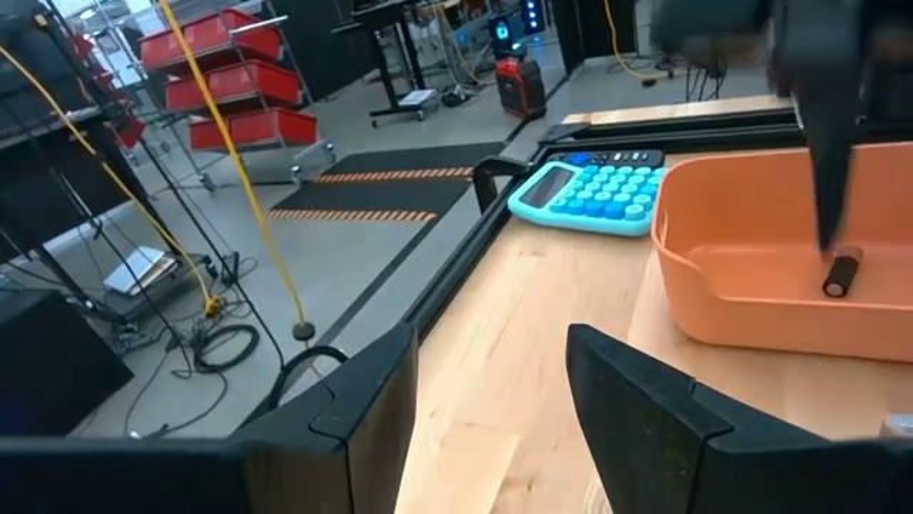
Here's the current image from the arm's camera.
measured depth of the orange bin at pixel 733,220: 371 mm.
Euclidean distance to the small dark battery at pixel 848,257 from fingertips: 353 mm.
the orange bin at pixel 733,220 left-right offset: Right: 210 mm.
